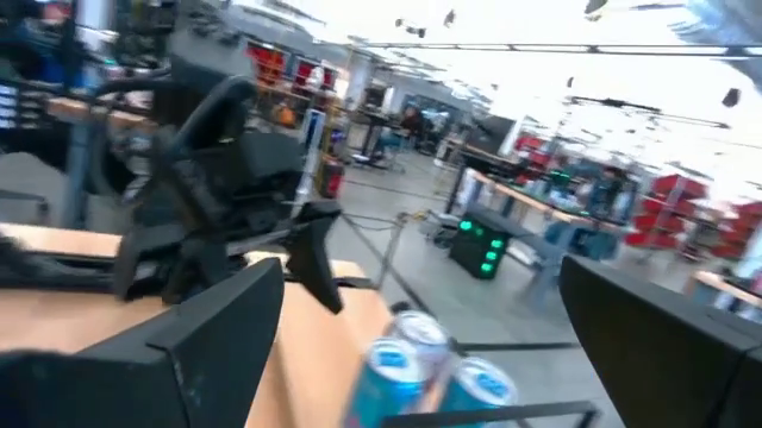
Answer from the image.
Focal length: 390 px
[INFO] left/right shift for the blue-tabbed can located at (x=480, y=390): Right: 0.066 m.
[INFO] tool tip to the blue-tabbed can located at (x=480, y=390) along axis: 0.136 m.
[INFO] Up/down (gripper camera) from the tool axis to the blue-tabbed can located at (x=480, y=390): Down.
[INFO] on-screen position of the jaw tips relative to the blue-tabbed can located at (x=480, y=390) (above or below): Above.
